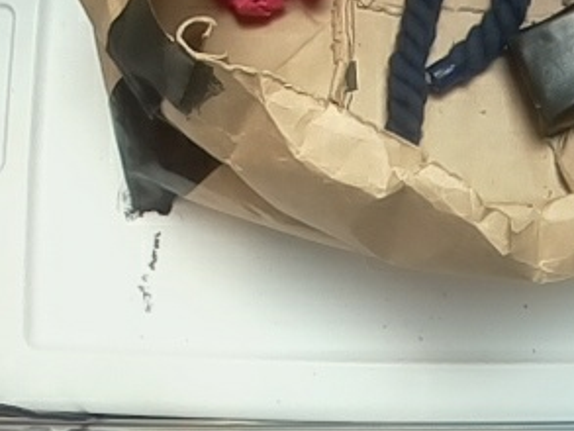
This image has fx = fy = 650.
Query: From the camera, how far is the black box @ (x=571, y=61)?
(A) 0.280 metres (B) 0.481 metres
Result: (A)
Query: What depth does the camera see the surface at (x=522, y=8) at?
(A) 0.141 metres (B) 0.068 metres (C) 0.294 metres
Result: (C)
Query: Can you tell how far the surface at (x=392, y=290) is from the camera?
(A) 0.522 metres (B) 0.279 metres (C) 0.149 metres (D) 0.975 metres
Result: (B)
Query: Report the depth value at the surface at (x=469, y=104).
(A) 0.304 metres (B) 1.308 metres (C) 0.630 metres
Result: (A)
